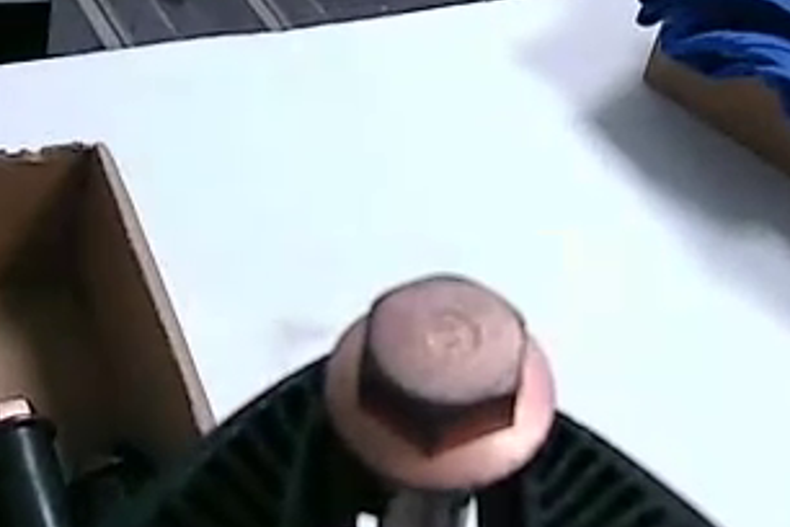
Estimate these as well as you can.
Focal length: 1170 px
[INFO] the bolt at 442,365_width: 0.015 metres
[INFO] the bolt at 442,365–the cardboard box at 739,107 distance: 0.365 metres
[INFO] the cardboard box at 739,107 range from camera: 0.455 metres
